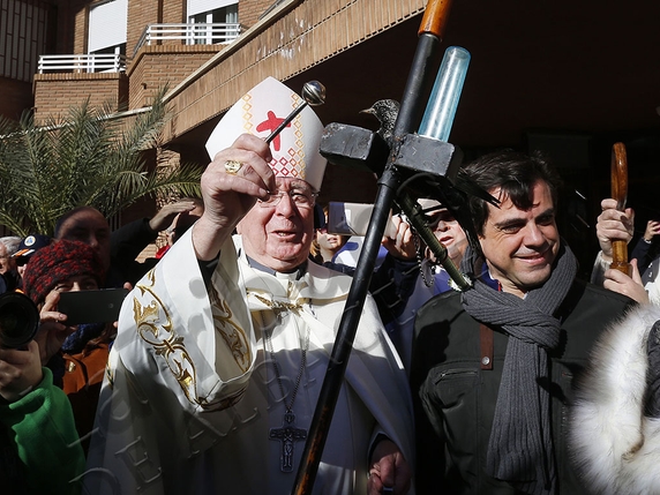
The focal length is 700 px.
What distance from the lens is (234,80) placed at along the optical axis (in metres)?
8.70

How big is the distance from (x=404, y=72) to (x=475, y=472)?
536 centimetres

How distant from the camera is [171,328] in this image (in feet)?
5.87

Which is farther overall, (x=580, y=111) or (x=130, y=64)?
(x=130, y=64)

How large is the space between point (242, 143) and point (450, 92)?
1.98 ft

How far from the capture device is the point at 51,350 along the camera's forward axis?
223cm

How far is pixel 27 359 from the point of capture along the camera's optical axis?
1.85m

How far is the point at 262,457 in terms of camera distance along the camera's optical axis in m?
2.19

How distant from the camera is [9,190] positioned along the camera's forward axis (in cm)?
1005

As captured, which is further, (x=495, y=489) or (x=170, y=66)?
(x=170, y=66)

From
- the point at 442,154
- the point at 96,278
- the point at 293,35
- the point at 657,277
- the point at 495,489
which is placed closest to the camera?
the point at 442,154

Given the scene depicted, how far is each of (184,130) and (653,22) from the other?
713 cm

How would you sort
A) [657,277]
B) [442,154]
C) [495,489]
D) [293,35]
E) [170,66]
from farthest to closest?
[170,66], [293,35], [657,277], [495,489], [442,154]

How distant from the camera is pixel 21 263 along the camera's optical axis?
3430 millimetres

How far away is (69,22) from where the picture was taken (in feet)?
67.7

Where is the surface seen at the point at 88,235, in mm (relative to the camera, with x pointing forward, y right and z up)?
(3826, -1310, 63)

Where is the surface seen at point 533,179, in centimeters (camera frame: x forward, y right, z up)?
(239, 70, 23)

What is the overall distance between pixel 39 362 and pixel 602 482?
58.6 inches

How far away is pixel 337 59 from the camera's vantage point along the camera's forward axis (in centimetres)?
665

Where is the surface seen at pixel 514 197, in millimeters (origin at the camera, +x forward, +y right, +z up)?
(2353, 619, 167)

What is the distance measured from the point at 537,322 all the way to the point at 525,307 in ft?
0.24

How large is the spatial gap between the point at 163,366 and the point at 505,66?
5738 mm
